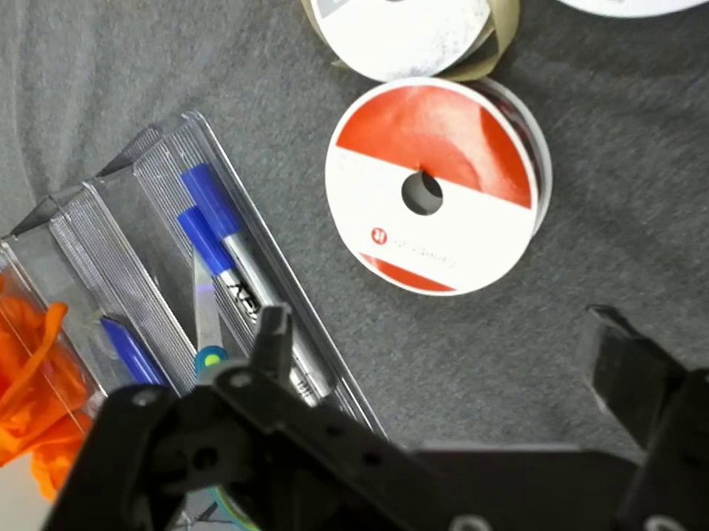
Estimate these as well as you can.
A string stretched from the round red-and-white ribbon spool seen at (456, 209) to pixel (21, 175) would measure 42 cm.
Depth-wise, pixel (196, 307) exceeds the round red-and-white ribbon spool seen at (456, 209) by 12 cm.
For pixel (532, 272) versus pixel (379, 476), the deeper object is pixel (532, 272).
